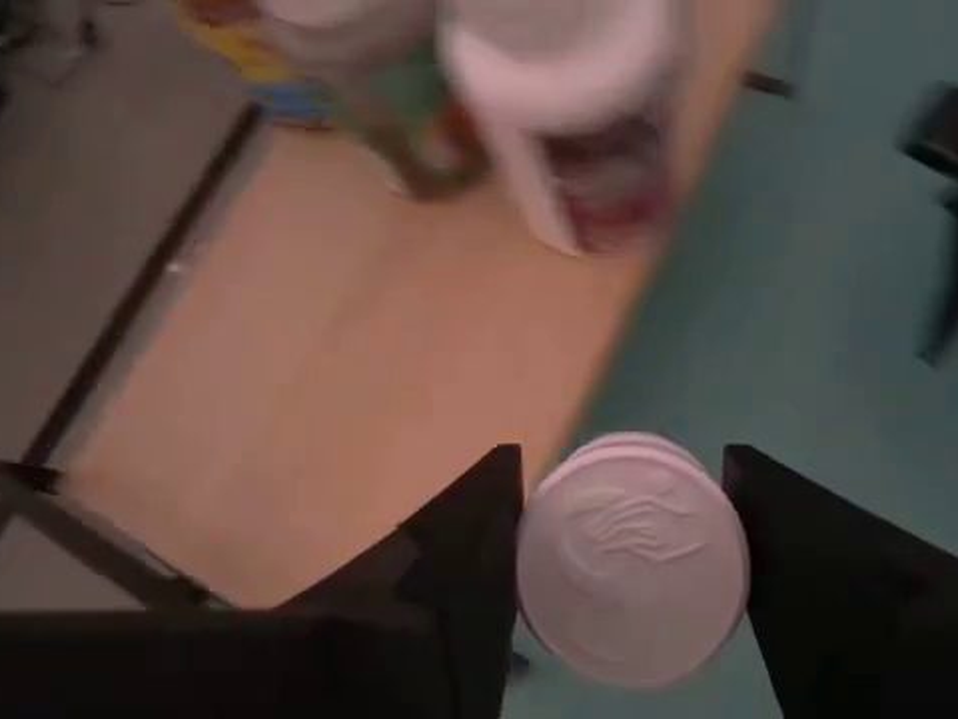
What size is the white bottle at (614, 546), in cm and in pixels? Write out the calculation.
True size ≈ 3.1 cm
Endpoints: (545, 478), (718, 650)
Size in pixels = √((718 − 545)² + (650 − 478)²) = 244 px
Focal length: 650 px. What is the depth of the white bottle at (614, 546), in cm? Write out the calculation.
Depth = focal length × true size / size in pixels = 650 × 3.1 / 244 = 8.3 cm
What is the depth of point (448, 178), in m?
0.267
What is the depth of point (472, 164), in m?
0.264
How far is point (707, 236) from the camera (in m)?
0.413
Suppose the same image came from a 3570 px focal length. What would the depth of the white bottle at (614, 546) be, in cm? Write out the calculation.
Depth = focal length × true size / size in pixels = 3570 × 3.1 / 244 = 45.4 cm
